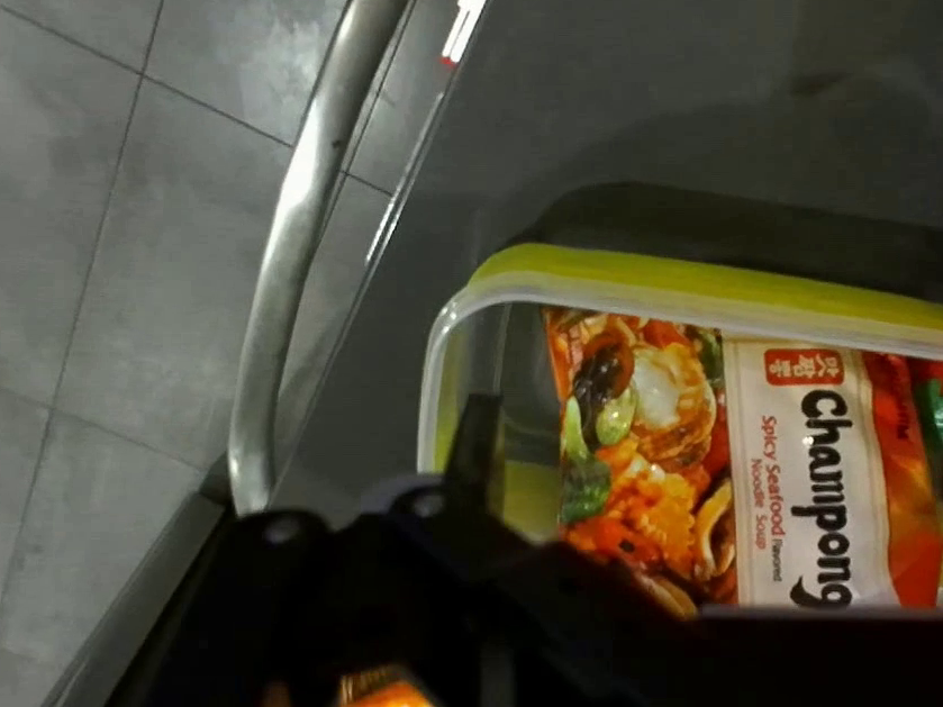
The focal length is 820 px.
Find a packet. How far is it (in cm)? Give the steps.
Location: (714, 535)
Endpoints: (560, 465), (921, 448)
Apparent size = sqrt((921 - 560)^2 + (465 - 448)^2) = 361 px
Actual size: about 13.3 cm
Depth = focal length * actual size / apparent size = 820 * 13.3 / 361 = 30.2 cm
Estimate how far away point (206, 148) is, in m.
1.15
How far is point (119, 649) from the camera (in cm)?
110.0
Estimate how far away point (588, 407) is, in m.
0.30
